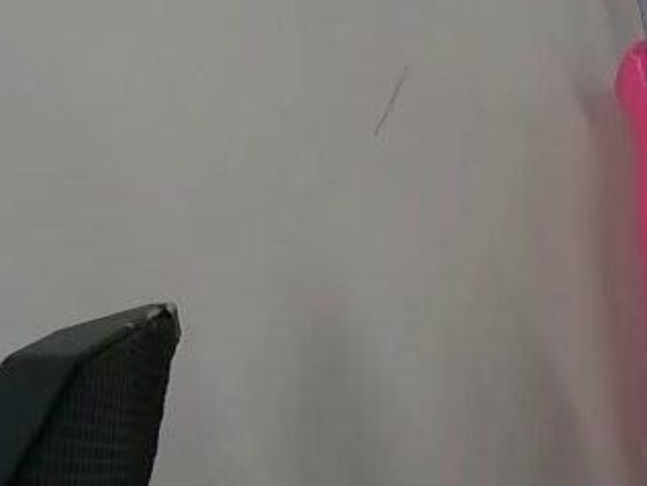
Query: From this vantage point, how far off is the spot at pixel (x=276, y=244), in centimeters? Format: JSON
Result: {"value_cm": 15.7}
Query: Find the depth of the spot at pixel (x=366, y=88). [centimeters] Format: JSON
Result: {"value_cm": 16.3}
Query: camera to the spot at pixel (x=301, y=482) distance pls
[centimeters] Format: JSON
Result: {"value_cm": 14.3}
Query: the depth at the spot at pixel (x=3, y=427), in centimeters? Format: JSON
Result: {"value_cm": 6.7}
